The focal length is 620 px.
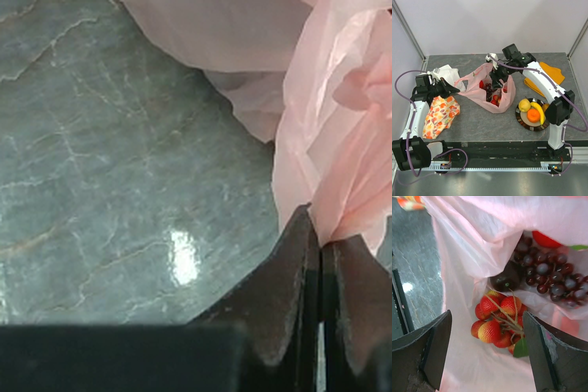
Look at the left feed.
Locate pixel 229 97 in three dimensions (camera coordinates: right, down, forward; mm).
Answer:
(20, -59, 369)

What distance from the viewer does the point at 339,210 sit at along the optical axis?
4.77 inches

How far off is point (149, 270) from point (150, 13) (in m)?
0.141

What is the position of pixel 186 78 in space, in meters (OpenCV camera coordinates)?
(-0.005, -0.068, 0.357)

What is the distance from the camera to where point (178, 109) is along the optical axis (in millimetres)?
357

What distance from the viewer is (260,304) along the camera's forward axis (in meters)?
0.088

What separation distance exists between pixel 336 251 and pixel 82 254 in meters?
0.239

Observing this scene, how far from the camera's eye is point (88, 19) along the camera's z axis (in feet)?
1.035

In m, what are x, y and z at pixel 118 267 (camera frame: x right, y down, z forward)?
(-0.039, 0.037, 0.350)

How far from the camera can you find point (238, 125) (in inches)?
15.23

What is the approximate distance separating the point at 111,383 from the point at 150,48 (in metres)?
0.318

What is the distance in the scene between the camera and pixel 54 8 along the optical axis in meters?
0.304

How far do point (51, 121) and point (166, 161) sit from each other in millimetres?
70

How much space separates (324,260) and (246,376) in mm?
73

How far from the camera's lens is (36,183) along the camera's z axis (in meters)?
0.314

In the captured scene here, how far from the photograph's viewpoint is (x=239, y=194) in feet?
1.302

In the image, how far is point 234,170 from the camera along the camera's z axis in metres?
0.390
